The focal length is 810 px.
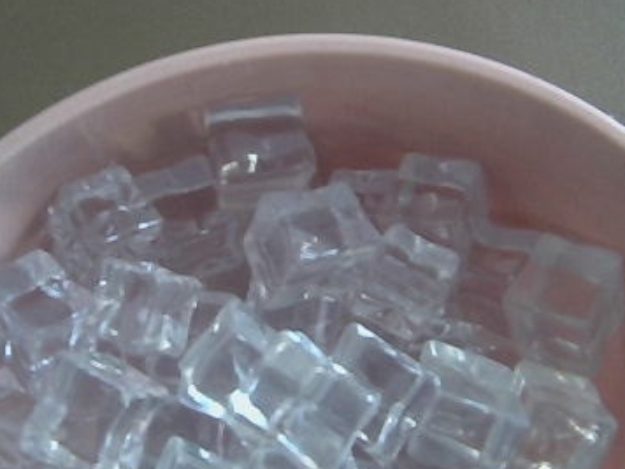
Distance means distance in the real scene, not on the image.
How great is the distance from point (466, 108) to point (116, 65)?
11.5cm

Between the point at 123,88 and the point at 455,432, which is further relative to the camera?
the point at 455,432

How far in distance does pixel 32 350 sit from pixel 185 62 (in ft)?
0.28

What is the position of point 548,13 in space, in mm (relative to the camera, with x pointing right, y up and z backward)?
(72, 68, -250)

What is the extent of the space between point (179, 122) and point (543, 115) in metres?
0.08

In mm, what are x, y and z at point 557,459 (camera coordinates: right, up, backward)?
(57, -52, -195)

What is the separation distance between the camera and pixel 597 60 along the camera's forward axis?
254 mm

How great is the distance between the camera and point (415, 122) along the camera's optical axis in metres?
0.18

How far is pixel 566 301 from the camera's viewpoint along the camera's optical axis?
0.20 m

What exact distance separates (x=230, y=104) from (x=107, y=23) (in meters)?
0.08

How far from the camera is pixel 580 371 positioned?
0.20 metres

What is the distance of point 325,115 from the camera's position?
0.603 ft

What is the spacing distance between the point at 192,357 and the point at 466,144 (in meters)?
0.08

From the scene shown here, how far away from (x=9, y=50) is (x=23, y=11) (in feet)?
0.04

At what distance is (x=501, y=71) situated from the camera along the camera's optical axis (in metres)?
0.15

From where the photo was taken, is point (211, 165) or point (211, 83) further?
point (211, 165)

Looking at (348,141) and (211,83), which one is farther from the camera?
(348,141)

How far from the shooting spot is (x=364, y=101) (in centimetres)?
17.5

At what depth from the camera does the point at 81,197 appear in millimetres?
186

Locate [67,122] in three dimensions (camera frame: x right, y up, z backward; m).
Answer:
(-0.043, 0.020, -0.140)

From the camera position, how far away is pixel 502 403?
0.638ft
